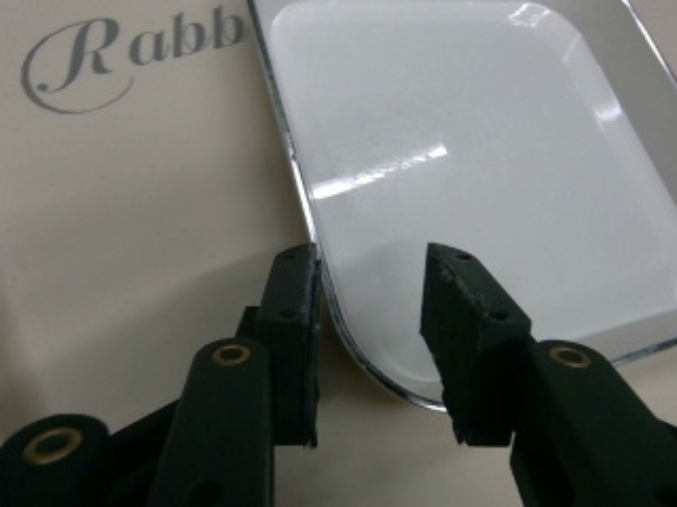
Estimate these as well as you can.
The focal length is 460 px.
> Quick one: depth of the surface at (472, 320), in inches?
Roughly 2.9 inches
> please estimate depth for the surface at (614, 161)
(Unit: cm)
Roughly 17.5 centimetres
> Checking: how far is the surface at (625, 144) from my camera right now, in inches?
Roughly 7.1 inches
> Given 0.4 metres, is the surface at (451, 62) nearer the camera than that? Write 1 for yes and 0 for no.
1
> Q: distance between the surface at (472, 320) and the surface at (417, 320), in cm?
Roughly 4.8 centimetres
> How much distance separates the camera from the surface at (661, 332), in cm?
Roughly 15.1 centimetres
